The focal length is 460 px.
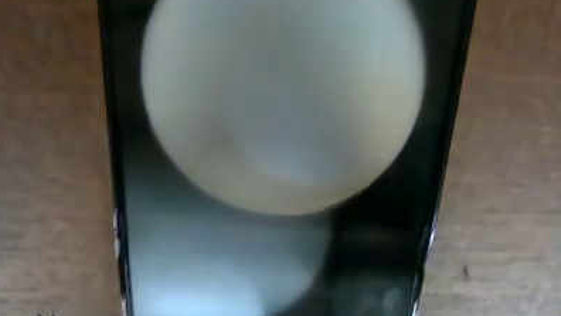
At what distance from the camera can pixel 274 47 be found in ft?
0.309

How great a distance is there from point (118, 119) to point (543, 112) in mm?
93

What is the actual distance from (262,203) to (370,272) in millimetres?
31

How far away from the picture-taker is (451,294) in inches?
4.56

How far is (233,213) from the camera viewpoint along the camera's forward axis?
4.04 inches

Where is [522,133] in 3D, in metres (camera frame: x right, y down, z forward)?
(0.055, -0.005, 0.105)

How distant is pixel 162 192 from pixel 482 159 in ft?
0.241

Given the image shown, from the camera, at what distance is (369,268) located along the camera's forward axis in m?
0.107

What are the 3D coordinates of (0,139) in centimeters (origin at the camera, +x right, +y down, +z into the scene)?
(-6.4, -0.4, 10.5)

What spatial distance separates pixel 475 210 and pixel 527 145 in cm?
1.9

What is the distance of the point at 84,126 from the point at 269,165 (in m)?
0.043

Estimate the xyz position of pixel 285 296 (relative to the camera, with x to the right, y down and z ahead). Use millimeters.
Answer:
(1, 33, 108)

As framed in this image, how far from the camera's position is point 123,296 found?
0.373ft

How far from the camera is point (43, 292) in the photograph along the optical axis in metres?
0.116

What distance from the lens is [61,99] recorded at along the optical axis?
4.05 inches

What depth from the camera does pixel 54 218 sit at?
11.0 cm

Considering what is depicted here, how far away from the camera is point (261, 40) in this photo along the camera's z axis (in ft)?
0.308
